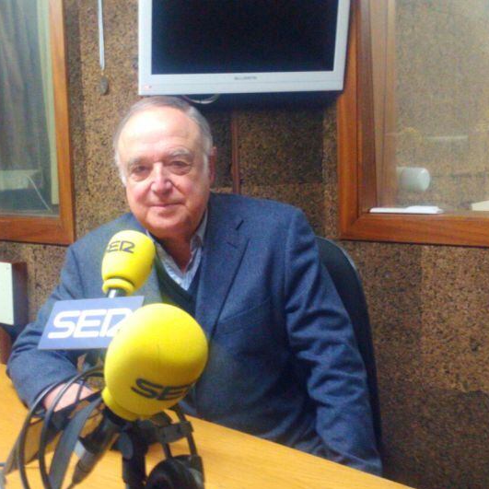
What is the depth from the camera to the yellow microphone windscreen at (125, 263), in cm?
75.4
